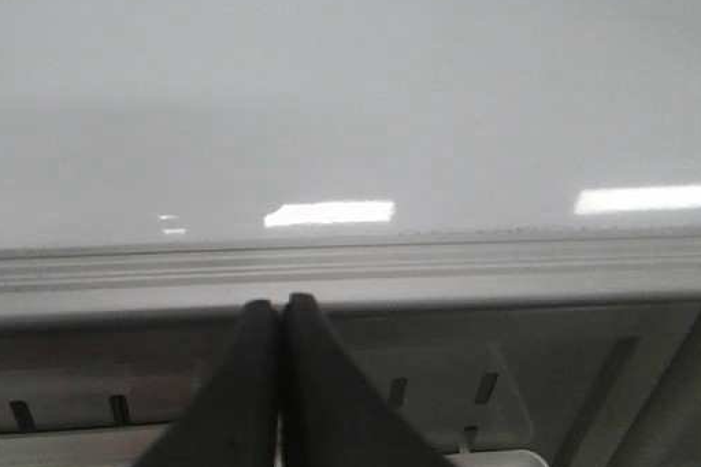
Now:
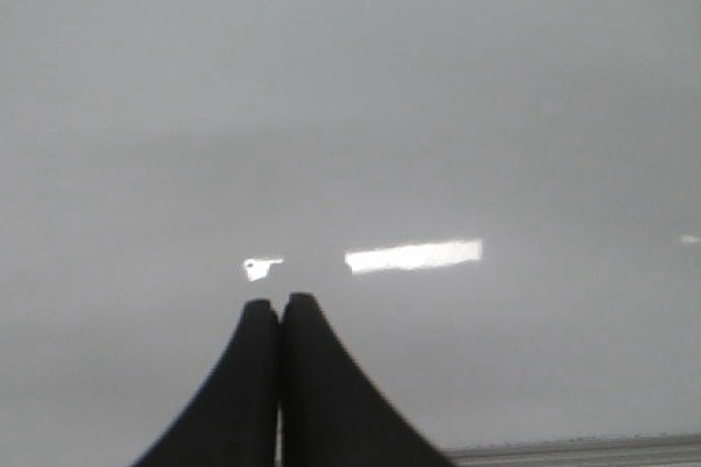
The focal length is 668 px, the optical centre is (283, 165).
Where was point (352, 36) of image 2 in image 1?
out of view
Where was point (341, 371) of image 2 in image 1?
on the gripper
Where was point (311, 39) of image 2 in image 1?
out of view
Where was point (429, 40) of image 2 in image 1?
out of view
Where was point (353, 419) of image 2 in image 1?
on the gripper
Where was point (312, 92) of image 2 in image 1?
out of view
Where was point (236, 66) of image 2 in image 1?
out of view
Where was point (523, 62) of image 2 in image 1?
out of view
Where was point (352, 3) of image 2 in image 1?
out of view
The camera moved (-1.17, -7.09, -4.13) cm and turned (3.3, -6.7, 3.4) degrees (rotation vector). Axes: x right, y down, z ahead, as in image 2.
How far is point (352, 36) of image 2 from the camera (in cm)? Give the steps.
Match in image 1: out of view, so can't triangulate
Estimated depth ≈ 26.2 cm
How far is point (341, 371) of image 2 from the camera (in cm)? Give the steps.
Match in image 1: it moves with the camera, so can't triangulate
Estimated depth ≈ 8.9 cm
